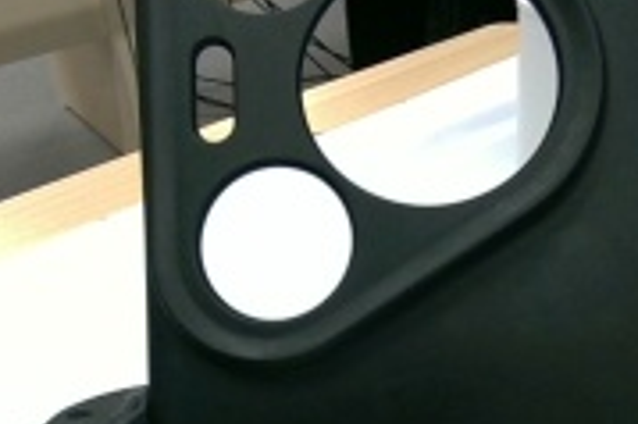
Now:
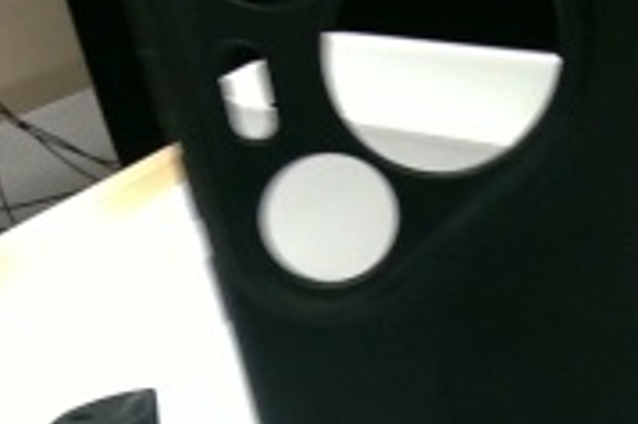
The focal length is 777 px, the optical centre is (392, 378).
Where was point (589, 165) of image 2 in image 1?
moved
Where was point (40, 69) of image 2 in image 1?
out of view
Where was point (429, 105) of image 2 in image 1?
out of view
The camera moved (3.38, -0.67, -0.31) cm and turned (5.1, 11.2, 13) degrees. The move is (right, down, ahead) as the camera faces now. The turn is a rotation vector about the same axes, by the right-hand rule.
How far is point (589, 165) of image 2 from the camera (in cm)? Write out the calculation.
In image 1: it moved, so can't triangulate
Depth by eye: about 10.8 cm
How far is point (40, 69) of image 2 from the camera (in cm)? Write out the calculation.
In image 1: out of view, so can't triangulate
Depth by eye: about 164.5 cm
